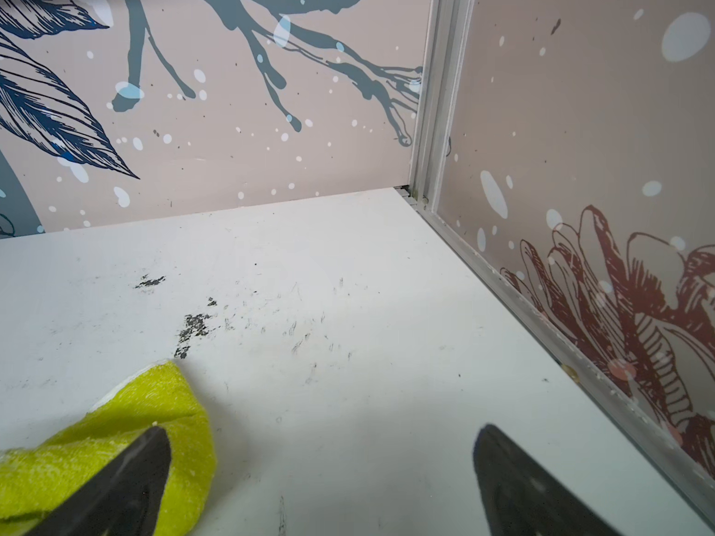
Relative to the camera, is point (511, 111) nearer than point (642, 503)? no
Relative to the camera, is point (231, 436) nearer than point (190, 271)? yes
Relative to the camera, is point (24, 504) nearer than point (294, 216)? yes
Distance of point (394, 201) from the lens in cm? approximately 46.4 centimetres
